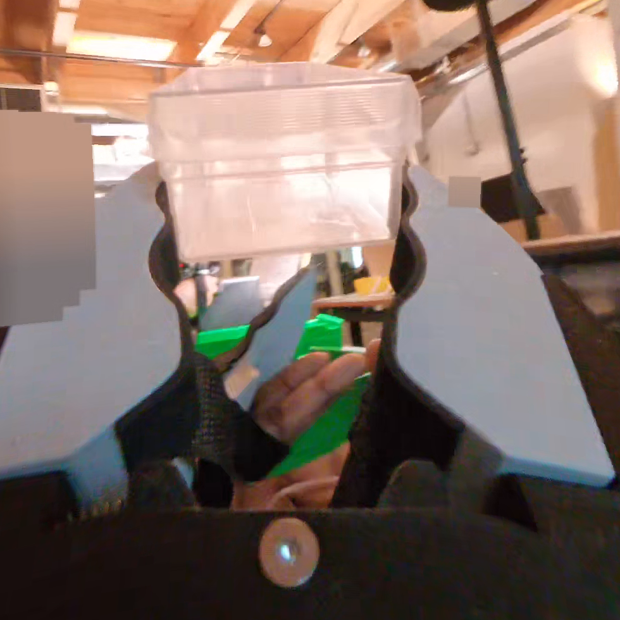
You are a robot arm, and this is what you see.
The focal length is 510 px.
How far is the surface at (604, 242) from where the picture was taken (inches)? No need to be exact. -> roughly 11 inches
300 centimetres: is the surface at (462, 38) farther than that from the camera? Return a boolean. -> true
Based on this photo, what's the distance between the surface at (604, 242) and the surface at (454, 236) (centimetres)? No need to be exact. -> roughly 22 centimetres
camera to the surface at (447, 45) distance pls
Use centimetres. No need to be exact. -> roughly 397 centimetres
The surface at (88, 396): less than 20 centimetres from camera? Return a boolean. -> true
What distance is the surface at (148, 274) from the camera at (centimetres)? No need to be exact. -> roughly 9 centimetres
